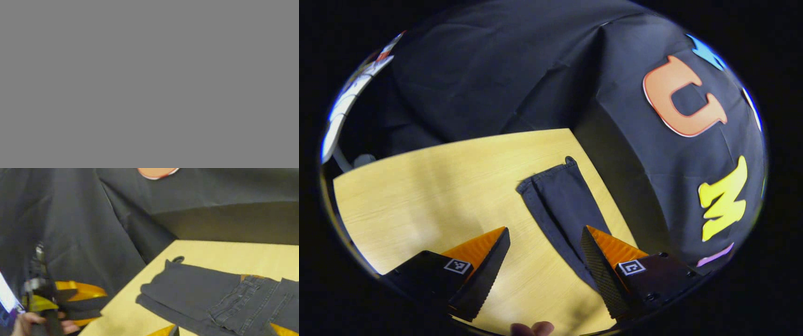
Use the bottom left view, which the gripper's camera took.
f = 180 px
[INFO] the spot at pixel (275, 169) ↔ the jeans at (251, 307) distance: 16.0 in
[INFO] the spot at pixel (134, 205) ↔ the spot at pixel (170, 203) distance: 9.9 in
[INFO] the spot at pixel (116, 217) ↔ the spot at pixel (181, 198) distance: 17.8 in
[INFO] the spot at pixel (296, 272) ↔ the spot at pixel (179, 298) distance: 13.4 in
[INFO] camera range to the jeans at (251, 307): 10.8 in
